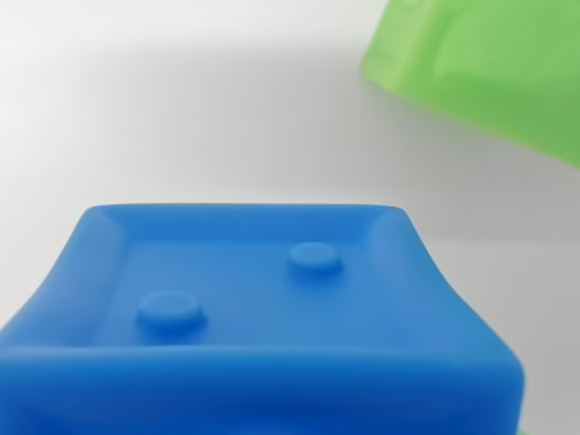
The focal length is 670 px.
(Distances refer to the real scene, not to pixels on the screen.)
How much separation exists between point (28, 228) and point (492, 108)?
0.496 feet

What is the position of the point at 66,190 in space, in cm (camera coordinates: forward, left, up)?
(21.7, 7.4, 0.9)

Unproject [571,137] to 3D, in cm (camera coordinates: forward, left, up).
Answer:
(16.3, -6.7, 1.9)

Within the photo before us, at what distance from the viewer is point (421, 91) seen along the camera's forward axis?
0.523 ft

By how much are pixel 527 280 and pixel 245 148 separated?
106mm

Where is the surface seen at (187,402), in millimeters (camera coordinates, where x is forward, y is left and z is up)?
(69, 11, -19)

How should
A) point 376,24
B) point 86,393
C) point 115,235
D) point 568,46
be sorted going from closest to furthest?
point 86,393, point 115,235, point 568,46, point 376,24

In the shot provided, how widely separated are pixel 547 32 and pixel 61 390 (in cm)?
13.4

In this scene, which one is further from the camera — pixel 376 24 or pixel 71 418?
pixel 376 24

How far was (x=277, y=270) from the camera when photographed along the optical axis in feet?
0.299

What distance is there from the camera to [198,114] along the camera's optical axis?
0.211 meters

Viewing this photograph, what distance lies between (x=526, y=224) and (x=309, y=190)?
0.241 ft

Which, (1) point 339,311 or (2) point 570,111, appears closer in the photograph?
(1) point 339,311

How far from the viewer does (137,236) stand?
0.326 ft

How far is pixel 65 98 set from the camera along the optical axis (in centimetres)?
20.8

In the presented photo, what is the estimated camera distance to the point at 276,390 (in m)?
0.069

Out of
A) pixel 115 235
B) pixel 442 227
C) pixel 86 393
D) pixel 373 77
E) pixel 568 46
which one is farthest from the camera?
pixel 442 227

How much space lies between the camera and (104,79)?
0.207 meters

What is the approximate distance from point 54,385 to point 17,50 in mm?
164

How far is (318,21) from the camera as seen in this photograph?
8.03 inches

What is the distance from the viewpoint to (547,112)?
0.528 ft

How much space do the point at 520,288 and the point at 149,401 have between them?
0.190 meters

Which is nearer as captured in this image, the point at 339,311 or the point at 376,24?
the point at 339,311
